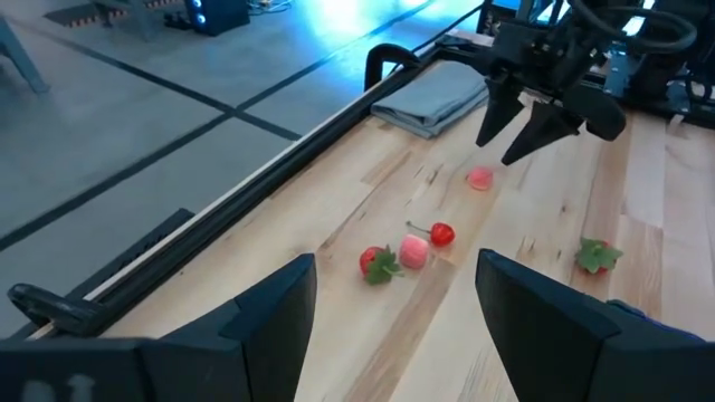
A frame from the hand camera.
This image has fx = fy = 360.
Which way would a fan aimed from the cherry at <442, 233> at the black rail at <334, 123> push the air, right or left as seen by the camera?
left

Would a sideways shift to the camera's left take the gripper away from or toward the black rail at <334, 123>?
toward

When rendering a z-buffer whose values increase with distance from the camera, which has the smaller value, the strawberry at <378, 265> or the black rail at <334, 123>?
the strawberry

